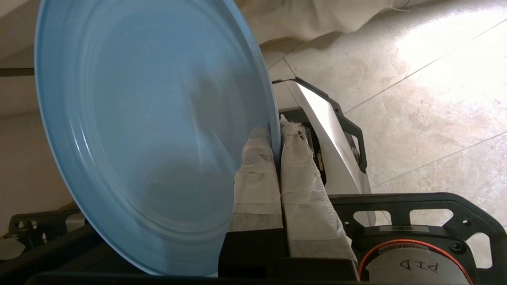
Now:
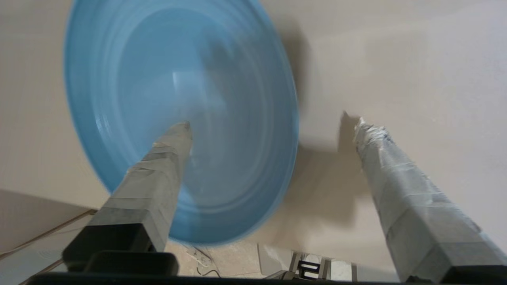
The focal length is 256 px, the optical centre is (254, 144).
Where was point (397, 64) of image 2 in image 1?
out of view
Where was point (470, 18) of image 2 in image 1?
out of view
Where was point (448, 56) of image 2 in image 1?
out of view
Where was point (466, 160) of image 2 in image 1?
out of view
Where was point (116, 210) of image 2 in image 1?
on the gripper
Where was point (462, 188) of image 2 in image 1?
out of view
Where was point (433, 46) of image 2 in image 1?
out of view
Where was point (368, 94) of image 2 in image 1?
out of view
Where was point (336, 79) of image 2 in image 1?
out of view
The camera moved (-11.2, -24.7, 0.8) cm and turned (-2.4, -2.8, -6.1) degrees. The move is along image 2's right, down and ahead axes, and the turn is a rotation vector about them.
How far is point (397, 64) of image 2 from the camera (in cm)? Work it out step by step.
In image 1: out of view, so can't triangulate
Estimated depth: about 12.3 cm
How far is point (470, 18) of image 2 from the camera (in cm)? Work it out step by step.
In image 1: out of view, so can't triangulate
Estimated depth: about 10.7 cm
